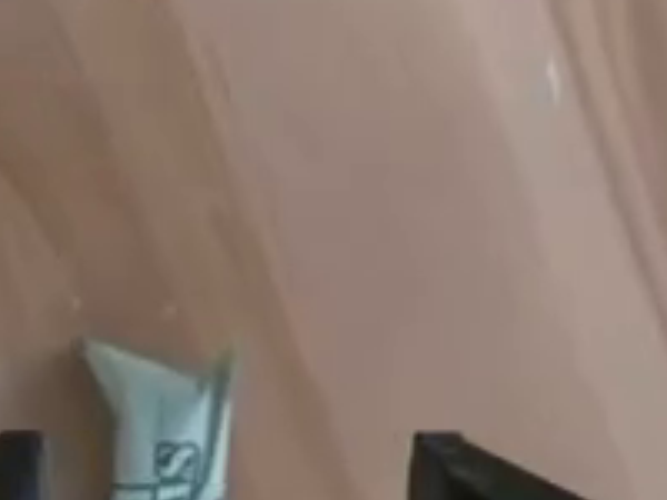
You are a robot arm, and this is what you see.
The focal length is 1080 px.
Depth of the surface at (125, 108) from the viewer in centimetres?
14.7
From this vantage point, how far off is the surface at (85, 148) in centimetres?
14.6
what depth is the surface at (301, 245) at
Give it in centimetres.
15.5
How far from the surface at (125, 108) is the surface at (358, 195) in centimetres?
3.5
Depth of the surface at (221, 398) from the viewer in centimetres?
15.3
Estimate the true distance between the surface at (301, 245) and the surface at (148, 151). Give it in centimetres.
2.6
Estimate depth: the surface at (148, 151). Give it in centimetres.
14.8
